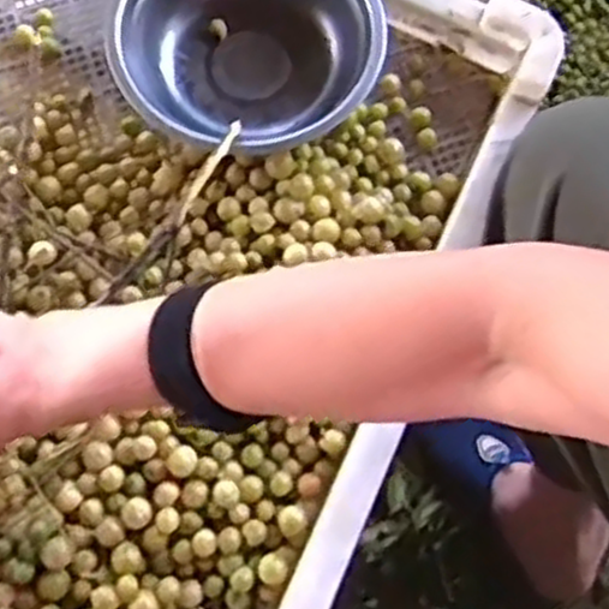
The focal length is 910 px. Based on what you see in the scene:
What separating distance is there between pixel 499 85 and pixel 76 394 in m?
0.37

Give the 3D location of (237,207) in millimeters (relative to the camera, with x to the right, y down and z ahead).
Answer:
(-43, -64, 584)

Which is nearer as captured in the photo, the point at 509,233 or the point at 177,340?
the point at 177,340

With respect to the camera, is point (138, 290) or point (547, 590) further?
point (547, 590)

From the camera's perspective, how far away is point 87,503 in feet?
1.77

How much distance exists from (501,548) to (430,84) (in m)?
0.40

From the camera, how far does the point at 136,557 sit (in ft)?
1.75

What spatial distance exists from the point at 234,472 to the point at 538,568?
14.02 inches

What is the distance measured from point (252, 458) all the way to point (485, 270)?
0.24 meters

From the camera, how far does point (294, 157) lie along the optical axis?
1.920ft

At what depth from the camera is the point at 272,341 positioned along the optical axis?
40.1 cm

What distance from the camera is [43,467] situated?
21.52 inches

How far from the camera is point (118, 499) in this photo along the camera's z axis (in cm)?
54.2

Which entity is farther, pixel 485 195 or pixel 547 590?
pixel 547 590

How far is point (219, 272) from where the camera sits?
0.56 meters

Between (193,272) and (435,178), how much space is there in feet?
0.57

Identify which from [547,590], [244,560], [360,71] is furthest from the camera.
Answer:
[547,590]

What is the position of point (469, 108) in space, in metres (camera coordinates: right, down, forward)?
(0.117, -0.139, 0.626)

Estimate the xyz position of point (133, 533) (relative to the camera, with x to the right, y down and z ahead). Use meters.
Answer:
(-0.094, 0.125, 0.537)

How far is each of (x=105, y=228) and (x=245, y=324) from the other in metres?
0.22

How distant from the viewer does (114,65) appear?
1.865 feet

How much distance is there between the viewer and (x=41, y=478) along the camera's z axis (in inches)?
21.47

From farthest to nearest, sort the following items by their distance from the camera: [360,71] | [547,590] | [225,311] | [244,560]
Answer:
[547,590], [360,71], [244,560], [225,311]
